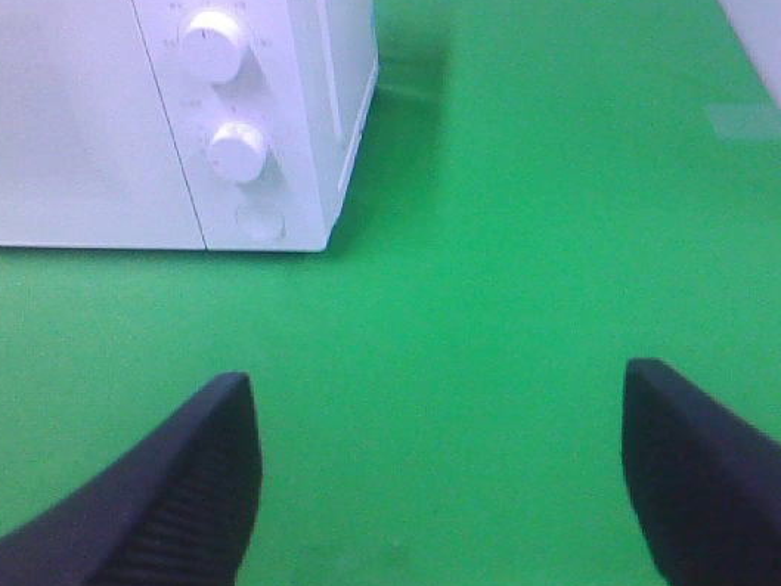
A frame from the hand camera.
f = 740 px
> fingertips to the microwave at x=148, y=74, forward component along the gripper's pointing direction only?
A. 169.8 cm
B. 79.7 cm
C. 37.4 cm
C. 37.4 cm
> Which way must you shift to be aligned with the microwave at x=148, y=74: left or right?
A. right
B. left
B. left
